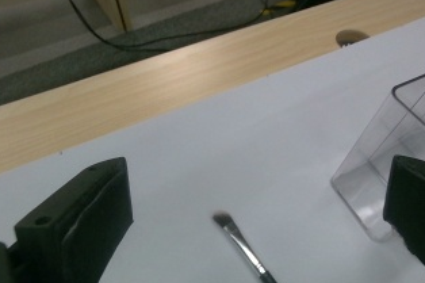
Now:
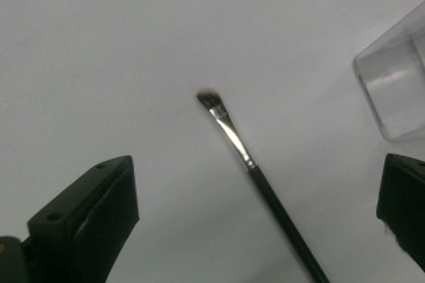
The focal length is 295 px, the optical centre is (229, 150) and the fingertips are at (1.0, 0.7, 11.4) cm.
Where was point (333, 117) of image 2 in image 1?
[325, 225]
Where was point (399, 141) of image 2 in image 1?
[385, 240]
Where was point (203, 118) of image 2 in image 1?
[219, 235]
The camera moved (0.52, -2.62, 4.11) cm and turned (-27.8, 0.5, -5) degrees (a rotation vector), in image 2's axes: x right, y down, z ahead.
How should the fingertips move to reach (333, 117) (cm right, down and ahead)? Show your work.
In image 1: (325, 225)
Lens distortion: small
With the camera's turn undone = (325, 225) rotated by (27.8, -0.5, 5) degrees = (321, 87)
Disparity in y = 87 - 117 = -30 px
Pixels from centre = 87 - 150 = -63 px
Depth = (focal length · move down - pixels from centre · move ahead) / disparity = (295 · (-2.62) - (-63) · 4.11) / (-30) = (-772.9 - (-258.93)) / (-30) = -513.97 / (-30) = 17.1 cm
Right of the camera = (x - centre x) · depth / focal length = (333 - 229) · 17.1 / 295 = 6.0 cm
Down from the camera = (y - centre y) · depth / focal length = (117 - 150) · 17.1 / 295 = -1.9 cm
From the fingertips = (right, down, depth) - fingertips = (6.0, -1.9, 17.1) - (1.0, 0.7, 11.4) = (5.0, -2.6, 5.7) cm
Between the fingers? no
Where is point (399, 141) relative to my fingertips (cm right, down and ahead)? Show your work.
In image 1: (385, 240)
Lens distortion: small
With the camera's turn undone = (385, 240) rotated by (27.8, -0.5, 5) degrees = (374, 106)
Disparity in y = 106 - 141 = -35 px
Pixels from centre = 106 - 150 = -44 px
Depth = (focal length · move down - pixels from centre · move ahead) / disparity = (295 · (-2.62) - (-44) · 4.11) / (-35) = (-772.9 - (-180.84)) / (-35) = -592.06 / (-35) = 16.9 cm
Right of the camera ≈ 9.9 cm
Down from the camera ≈ -0.5 cm
From the fingertips = (right, down, depth) - fingertips = (9.9, -0.5, 16.9) - (1.0, 0.7, 11.4) = (8.9, -1.2, 5.5) cm
Between the fingers? no
